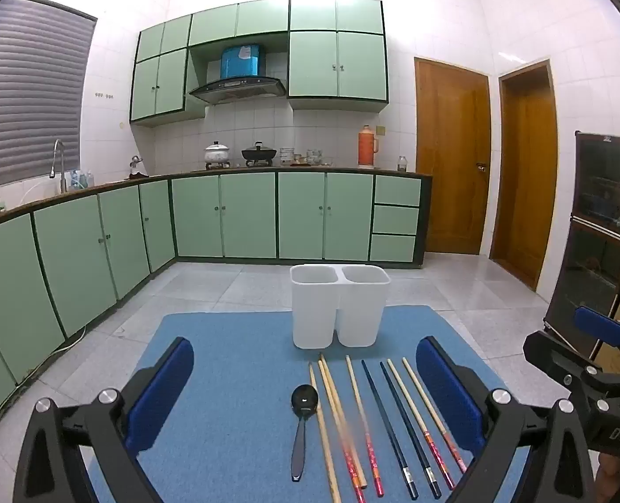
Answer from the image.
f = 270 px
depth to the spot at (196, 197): 6.8 feet
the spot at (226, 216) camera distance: 7.0 feet
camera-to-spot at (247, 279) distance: 6.4 feet
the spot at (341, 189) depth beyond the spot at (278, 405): 5.6 feet
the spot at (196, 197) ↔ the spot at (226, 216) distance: 1.0 feet
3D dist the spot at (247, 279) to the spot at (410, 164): 6.1 feet
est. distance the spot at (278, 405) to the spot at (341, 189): 6.0 feet
